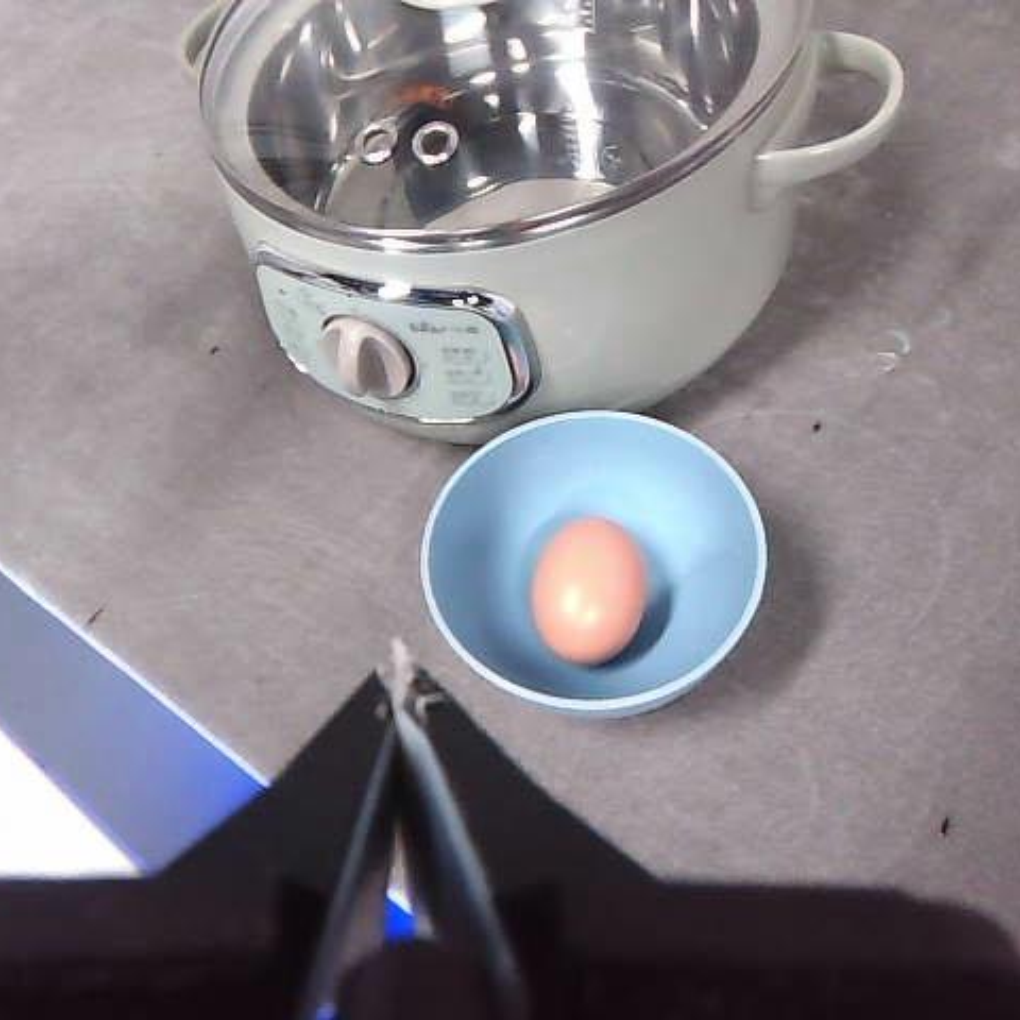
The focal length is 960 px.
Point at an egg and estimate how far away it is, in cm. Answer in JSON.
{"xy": [589, 583], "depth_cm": 35.4}
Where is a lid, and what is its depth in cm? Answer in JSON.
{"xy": [372, 122], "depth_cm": 45.2}
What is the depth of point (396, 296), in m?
0.342
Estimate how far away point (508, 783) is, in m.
0.096
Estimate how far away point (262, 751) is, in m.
0.390
